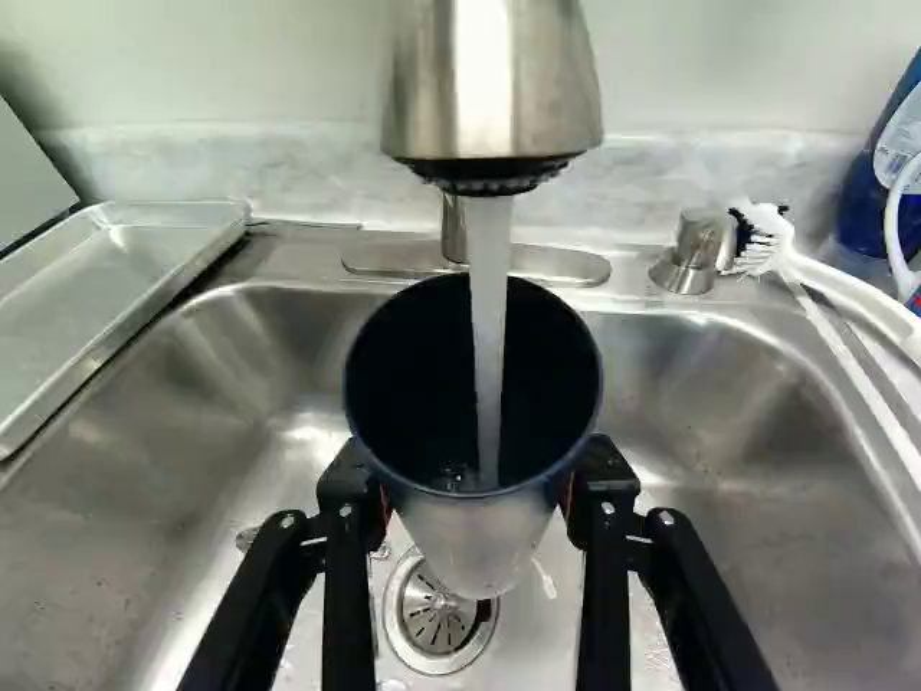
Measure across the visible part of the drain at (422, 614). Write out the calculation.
True size ≈ 10.5 cm
Edge pixels: (386, 592), (481, 651)
Size in pixels = √((481 - 386)² + (651 - 592)²) = 112 px
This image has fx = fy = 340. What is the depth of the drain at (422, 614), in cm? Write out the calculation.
Depth = focal length · true size / size in pixels = 340 · 10.5 / 112 = 31.9 cm
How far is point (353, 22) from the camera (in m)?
0.297
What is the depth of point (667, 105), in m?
0.310
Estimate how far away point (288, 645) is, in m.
0.312
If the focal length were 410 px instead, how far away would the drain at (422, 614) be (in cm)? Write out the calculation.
Depth = focal length · true size / size in pixels = 410 · 10.5 / 112 = 38.4 cm
